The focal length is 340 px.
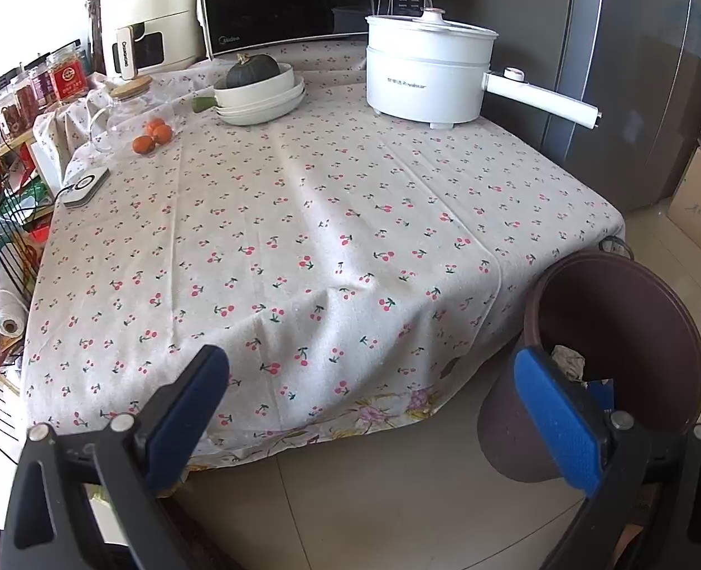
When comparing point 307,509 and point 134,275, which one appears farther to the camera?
point 307,509

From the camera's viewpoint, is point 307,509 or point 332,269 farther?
point 307,509

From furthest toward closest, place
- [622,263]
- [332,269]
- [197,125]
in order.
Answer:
1. [197,125]
2. [622,263]
3. [332,269]

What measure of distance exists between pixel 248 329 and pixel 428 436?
1.223 ft

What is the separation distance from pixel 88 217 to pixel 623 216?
129.4cm

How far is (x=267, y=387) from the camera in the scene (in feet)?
0.92

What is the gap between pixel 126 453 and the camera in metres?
0.06

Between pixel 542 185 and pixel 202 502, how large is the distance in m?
0.69

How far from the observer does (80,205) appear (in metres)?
0.40

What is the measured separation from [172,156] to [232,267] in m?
0.31

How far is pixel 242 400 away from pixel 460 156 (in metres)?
0.42

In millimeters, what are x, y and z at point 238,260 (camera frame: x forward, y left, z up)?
(327, 110, 23)

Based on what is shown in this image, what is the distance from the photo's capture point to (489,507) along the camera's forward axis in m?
0.41

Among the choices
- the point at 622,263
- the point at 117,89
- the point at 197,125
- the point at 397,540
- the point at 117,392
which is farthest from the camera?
the point at 197,125

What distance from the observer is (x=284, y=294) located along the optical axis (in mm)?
298

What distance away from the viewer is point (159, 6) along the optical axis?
1.454ft

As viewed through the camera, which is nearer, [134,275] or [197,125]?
[134,275]

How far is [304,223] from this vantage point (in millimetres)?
361

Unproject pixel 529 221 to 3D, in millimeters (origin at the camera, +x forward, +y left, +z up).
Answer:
(340, -199, 68)

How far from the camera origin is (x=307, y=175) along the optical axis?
1.324ft

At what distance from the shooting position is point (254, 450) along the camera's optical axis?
0.34 meters

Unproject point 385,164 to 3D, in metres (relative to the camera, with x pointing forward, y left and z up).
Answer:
(0.423, -0.045, 0.154)

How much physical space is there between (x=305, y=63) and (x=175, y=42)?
29.9 centimetres
